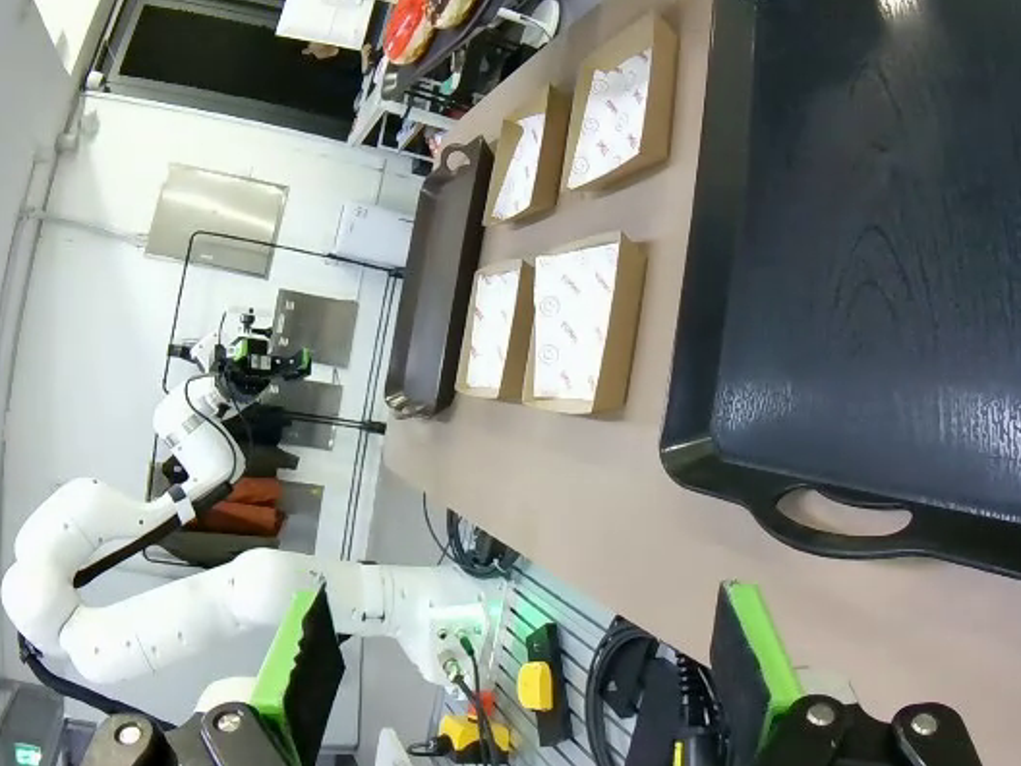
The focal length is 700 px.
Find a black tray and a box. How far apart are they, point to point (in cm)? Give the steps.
Black tray: pixel (457, 202), depth ≈ 96.1 cm
Box: pixel (604, 356), depth ≈ 53.6 cm
Gap in the image plane ≈ 29.0 cm
Depth gap = 96.1 - 53.6 = 42.5 cm
Straight-line distance = sqrt(gap in the image plane^2 + depth gap^2) = sqrt(29.0^2 + 42.5^2) = 51.5 cm
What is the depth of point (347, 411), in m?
4.187
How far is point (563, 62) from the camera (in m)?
0.744
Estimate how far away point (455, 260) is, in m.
0.938
